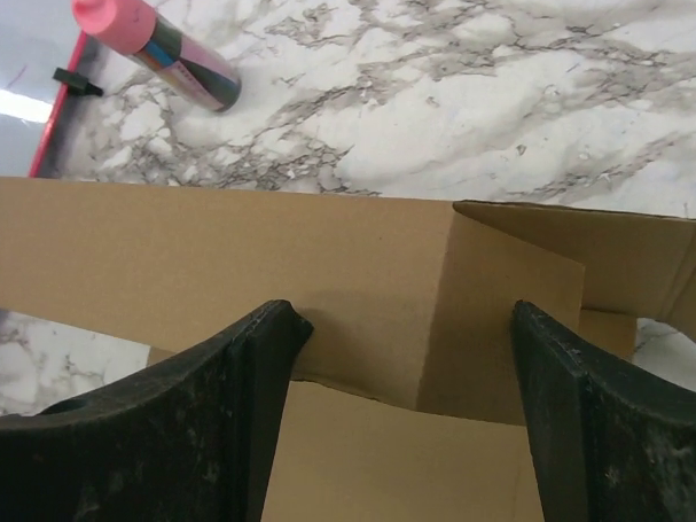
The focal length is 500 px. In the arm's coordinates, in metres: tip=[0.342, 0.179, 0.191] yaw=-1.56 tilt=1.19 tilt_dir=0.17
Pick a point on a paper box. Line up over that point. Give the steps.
Paper box: at (141, 263)
Spot straight below the gripper: (401, 313)
Offset right in the picture: about -0.099 m
Offset up in the picture: about 0.023 m
Picture right, in the arm's axes = (cos(yaw), sin(yaw)) = (cos(-1.56), sin(-1.56)) = (0.011, -1.000)
Picture up, in the arm's axes = (-sin(yaw), cos(yaw)) = (1.000, 0.011)
Move = offset right * picture right + offset up * picture up = -0.099 * (0.011, -1.000) + 0.023 * (1.000, 0.011) = (0.022, 0.099) m
Goal = tip + move = (0.342, 0.179) + (0.022, 0.099) = (0.364, 0.278) m
Length of the move = sqrt(0.022^2 + 0.099^2) = 0.101 m
Lined up already (within 0.02 m)? 0.101 >= 0.02, so no
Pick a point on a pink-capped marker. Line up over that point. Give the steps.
Pink-capped marker: at (117, 17)
Spot straight below the gripper: (401, 313)
Offset right in the picture: about -0.235 m
Offset up in the picture: about 0.226 m
Picture right, in the arm's axes = (cos(yaw), sin(yaw)) = (cos(-1.56), sin(-1.56)) = (0.011, -1.000)
Picture up, in the arm's axes = (-sin(yaw), cos(yaw)) = (1.000, 0.011)
Move = offset right * picture right + offset up * picture up = -0.235 * (0.011, -1.000) + 0.226 * (1.000, 0.011) = (0.223, 0.237) m
Goal = tip + move = (0.342, 0.179) + (0.223, 0.237) = (0.565, 0.416) m
Length of the move = sqrt(0.223^2 + 0.237^2) = 0.325 m
Lined up already (within 0.02 m)? 0.325 >= 0.02, so no
